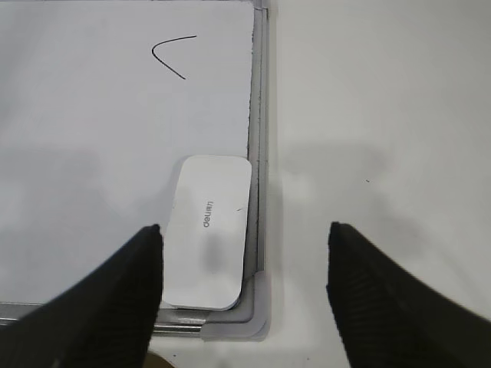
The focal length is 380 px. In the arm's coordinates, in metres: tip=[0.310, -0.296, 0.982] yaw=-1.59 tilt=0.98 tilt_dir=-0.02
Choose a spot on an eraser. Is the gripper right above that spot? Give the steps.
Eraser: pixel (209, 231)
Spot straight below the gripper: (241, 335)
Gap right in the picture ~ -0.024 m
Gap up in the picture ~ 0.071 m
Picture right, in the arm's axes = (cos(yaw), sin(yaw)) = (cos(-1.59), sin(-1.59)) = (-0.019, -1.000)
Picture up, in the arm's axes = (-sin(yaw), cos(yaw)) = (1.000, -0.019)
Move = gap right * picture right + gap up * picture up = -0.024 * (-0.019, -1.000) + 0.071 * (1.000, -0.019) = (0.071, 0.023) m
Goal = tip + move = (0.310, -0.296) + (0.071, 0.023) = (0.381, -0.273) m
Distance to move = sqrt(0.071**2 + 0.023**2) = 0.075 m
Lined up (within 0.02 m)? 0.075 >= 0.02, so no
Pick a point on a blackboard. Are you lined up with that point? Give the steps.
Blackboard: pixel (93, 153)
Spot straight below the gripper: (241, 335)
Gap right in the picture ~ -0.145 m
Gap up in the picture ~ 0.172 m
Picture right, in the arm's axes = (cos(yaw), sin(yaw)) = (cos(-1.59), sin(-1.59)) = (-0.019, -1.000)
Picture up, in the arm's axes = (-sin(yaw), cos(yaw)) = (1.000, -0.019)
Move = gap right * picture right + gap up * picture up = -0.145 * (-0.019, -1.000) + 0.172 * (1.000, -0.019) = (0.175, 0.142) m
Goal = tip + move = (0.310, -0.296) + (0.175, 0.142) = (0.485, -0.154) m
Distance to move = sqrt(0.175**2 + 0.142**2) = 0.225 m
Lined up (within 0.02 m)? 0.225 >= 0.02, so no
